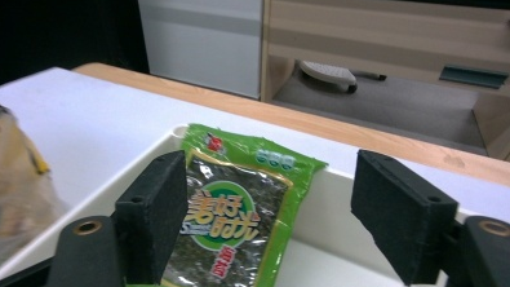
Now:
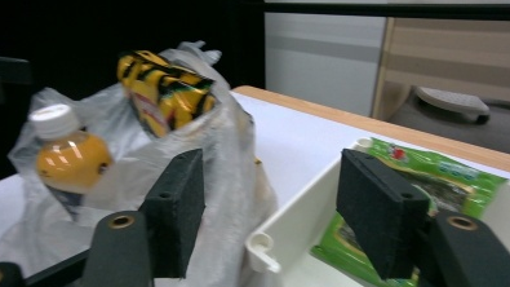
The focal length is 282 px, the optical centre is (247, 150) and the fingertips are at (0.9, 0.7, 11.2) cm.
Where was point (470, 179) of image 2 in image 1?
[288, 169]
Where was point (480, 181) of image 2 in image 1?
[297, 171]
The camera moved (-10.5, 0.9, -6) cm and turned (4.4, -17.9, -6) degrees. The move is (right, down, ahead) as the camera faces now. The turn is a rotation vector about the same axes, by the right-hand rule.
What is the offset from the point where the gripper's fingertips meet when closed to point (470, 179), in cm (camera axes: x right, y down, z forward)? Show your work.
In image 1: (288, 169)
Lens distortion: small
With the camera's turn undone = (288, 169) rotated by (-4.4, 17.9, 6) degrees = (383, 204)
Disparity in x = 383 − 470 = -87 px
Pixels from centre = 383 − 247 = 136 px
Depth = (focal length × move right − pixels from centre × move ahead) / disparity = (282 × (-10.5) − 136 × (-6)) / (-87) = (-2961 − (-816)) / (-87) = -2145 / (-87) = 24.7 cm
Right of the camera ≈ 19.8 cm
Down from the camera ≈ 2.5 cm
Offset = (right, down, depth) − fingertips = (19.8, 2.5, 24.7) − (0.9, 0.7, 11.2) = (18.9, 1.8, 13.5) cm
Between the fingers? no
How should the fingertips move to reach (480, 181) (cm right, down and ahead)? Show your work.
In image 1: (297, 171)
Lens distortion: small
With the camera's turn undone = (297, 171) rotated by (-4.4, 17.9, 6) degrees = (393, 208)
Disparity in x = 393 − 480 = -87 px
Pixels from centre = 393 − 247 = 146 px
Depth = (focal length × move right − pixels from centre × move ahead) / disparity = (282 × (-10.5) − 146 × (-6)) / (-87) = (-2961 − (-876)) / (-87) = -2085 / (-87) = 24.0 cm
Right of the camera ≈ 20.2 cm
Down from the camera ≈ 2.6 cm
Offset = (right, down, depth) − fingertips = (20.2, 2.6, 24.0) − (0.9, 0.7, 11.2) = (19.3, 1.9, 12.8) cm
Between the fingers? no
